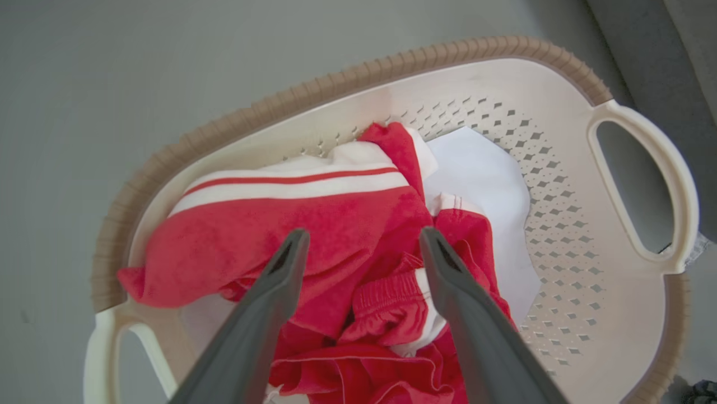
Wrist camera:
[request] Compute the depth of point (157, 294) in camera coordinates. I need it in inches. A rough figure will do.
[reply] 5 inches
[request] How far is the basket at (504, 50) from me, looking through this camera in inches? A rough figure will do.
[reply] 6 inches
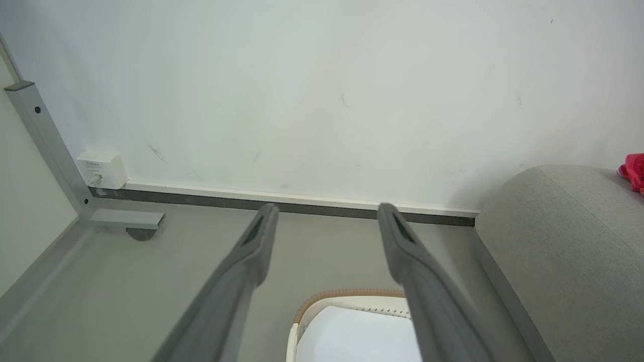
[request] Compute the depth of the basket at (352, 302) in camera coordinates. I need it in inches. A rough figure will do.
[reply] 17 inches
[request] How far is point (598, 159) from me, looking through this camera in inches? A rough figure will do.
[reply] 27 inches
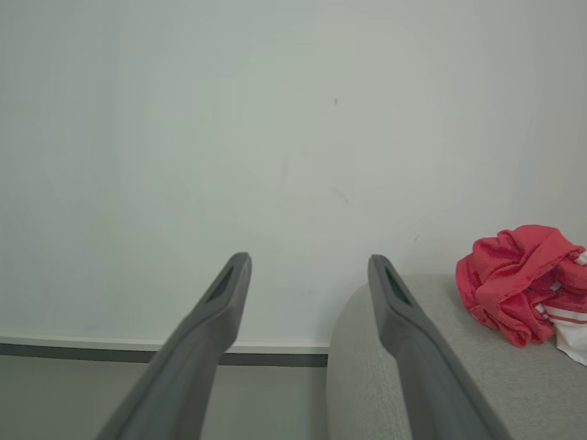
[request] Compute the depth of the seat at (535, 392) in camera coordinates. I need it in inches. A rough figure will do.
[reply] 9 inches
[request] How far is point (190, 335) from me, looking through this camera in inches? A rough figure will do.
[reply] 3 inches
